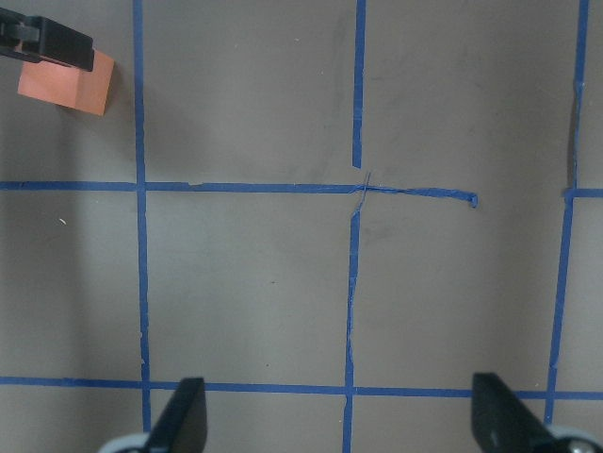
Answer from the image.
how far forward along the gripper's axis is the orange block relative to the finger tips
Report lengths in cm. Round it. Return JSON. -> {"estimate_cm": 28}
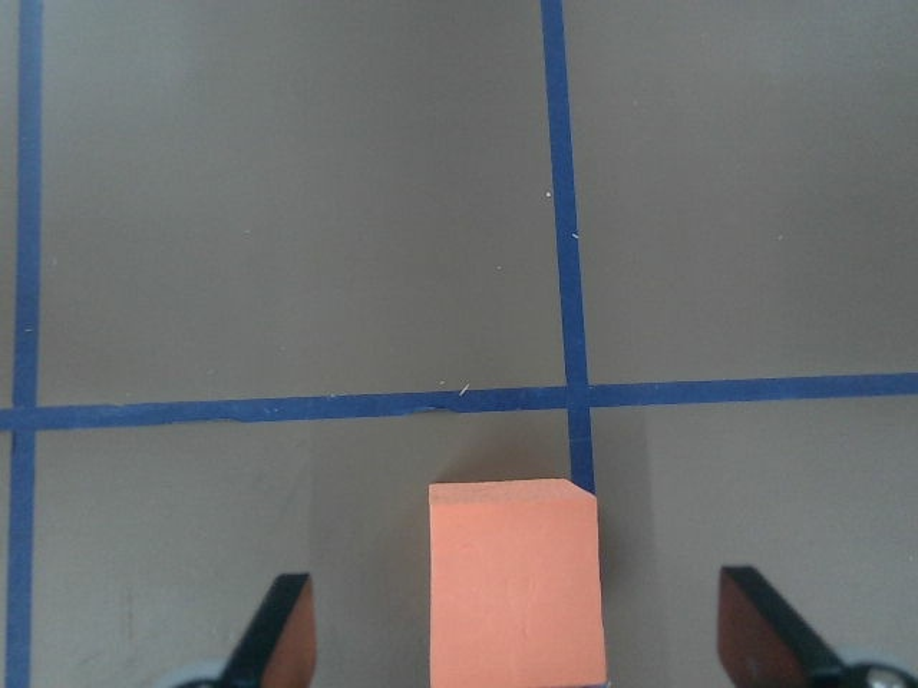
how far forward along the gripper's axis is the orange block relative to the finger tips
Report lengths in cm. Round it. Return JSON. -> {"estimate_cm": 6}
